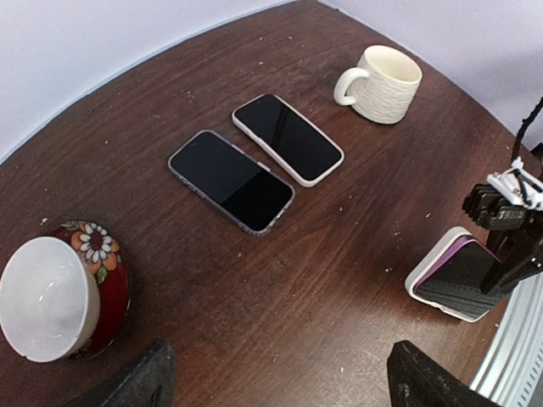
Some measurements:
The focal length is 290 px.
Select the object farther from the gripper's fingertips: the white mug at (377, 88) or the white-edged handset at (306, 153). white mug
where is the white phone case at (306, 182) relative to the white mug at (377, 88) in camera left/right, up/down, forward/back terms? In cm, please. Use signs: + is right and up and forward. (-10.4, -13.6, -1.9)
